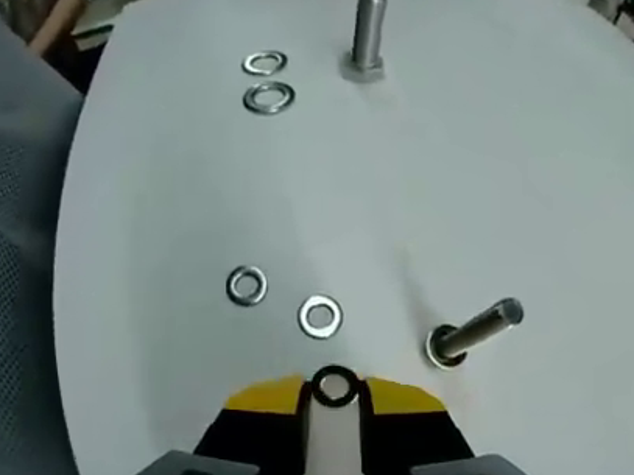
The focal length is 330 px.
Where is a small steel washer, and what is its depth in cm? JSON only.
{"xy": [246, 273], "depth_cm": 15.2}
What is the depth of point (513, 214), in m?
0.173
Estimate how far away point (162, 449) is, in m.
0.109
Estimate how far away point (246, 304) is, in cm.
14.5
